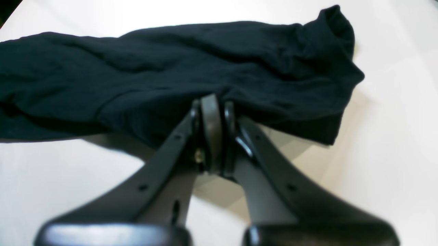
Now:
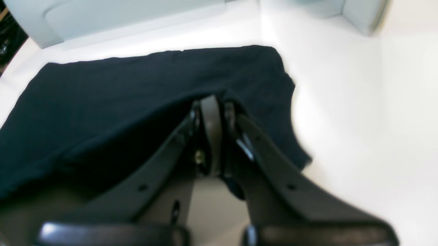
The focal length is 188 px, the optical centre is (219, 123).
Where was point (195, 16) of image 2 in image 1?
out of view
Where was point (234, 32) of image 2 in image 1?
out of view
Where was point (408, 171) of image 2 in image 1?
out of view
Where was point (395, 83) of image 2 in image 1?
out of view
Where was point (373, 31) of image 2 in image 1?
out of view
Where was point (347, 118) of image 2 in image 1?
out of view
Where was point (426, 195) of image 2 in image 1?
out of view
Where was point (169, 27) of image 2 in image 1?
out of view
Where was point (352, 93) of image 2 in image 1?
out of view
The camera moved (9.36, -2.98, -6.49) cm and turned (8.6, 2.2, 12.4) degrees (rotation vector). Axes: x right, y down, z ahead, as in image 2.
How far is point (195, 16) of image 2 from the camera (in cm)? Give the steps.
In image 1: out of view, so can't triangulate
Estimated depth: about 54.9 cm
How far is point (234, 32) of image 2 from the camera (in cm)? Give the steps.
In image 1: out of view, so can't triangulate
Estimated depth: about 46.8 cm
